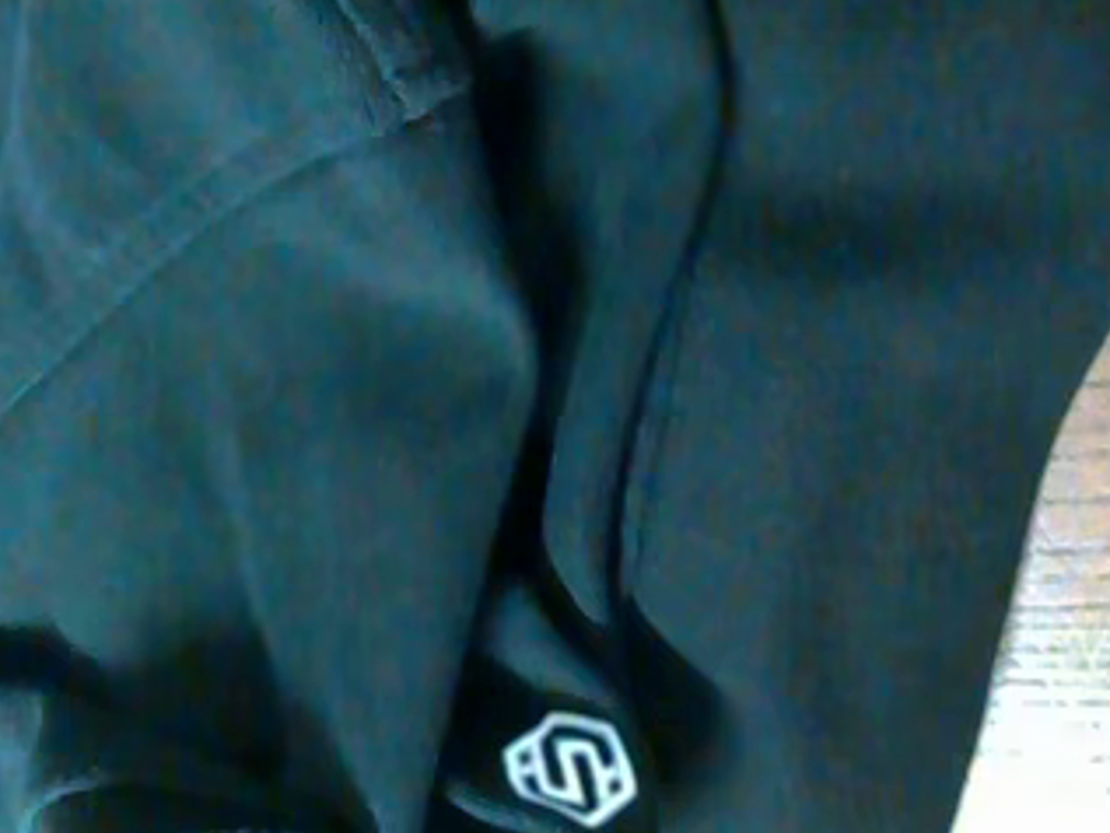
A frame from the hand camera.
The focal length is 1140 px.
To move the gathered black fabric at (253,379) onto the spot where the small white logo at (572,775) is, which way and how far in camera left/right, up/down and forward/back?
right 5.2 cm, then down 6.4 cm, then back 0.3 cm
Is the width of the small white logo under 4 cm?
yes
